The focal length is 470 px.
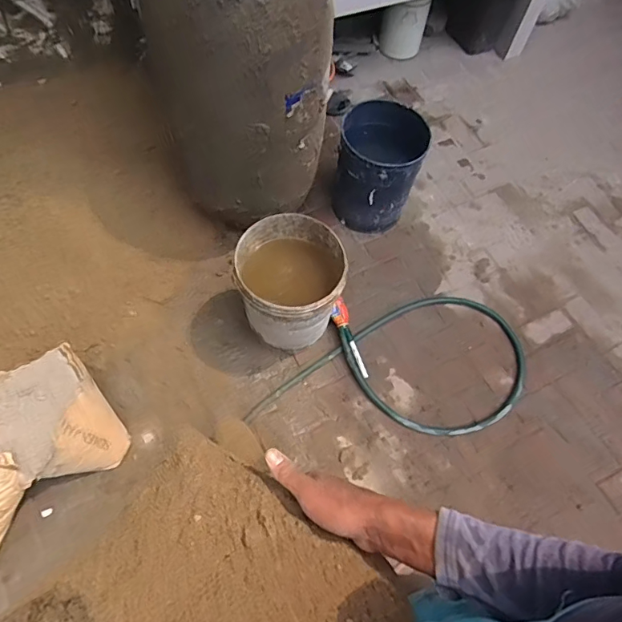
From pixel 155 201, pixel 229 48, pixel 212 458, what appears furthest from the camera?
pixel 155 201

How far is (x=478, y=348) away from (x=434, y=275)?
0.330m

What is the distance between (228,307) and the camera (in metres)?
1.653

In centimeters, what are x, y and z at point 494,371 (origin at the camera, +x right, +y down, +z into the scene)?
(63.8, 21.1, 165.2)

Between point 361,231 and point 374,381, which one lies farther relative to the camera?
point 361,231

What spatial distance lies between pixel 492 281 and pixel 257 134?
1078mm

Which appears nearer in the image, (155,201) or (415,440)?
(415,440)

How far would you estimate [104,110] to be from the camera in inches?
80.87

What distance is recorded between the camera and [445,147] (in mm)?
2195

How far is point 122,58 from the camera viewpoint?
2353 mm

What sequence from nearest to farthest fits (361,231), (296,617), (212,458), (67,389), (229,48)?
(296,617) → (212,458) → (229,48) → (67,389) → (361,231)

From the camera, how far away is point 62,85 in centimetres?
226.8

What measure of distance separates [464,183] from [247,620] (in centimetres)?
203.3

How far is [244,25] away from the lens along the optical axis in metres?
1.078

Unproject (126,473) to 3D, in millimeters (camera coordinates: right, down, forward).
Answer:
(-555, 487, 1425)

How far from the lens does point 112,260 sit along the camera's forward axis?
5.445 ft

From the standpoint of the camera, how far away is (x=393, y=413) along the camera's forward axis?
61.64 inches

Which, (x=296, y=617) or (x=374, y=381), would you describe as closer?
(x=296, y=617)

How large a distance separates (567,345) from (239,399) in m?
1.191

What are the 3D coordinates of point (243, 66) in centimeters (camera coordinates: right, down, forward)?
(-16.6, -59.9, 116.4)

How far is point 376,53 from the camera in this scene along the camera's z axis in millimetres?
2534

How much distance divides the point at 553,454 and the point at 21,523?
64.12 inches

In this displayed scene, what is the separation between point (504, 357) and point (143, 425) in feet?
4.065
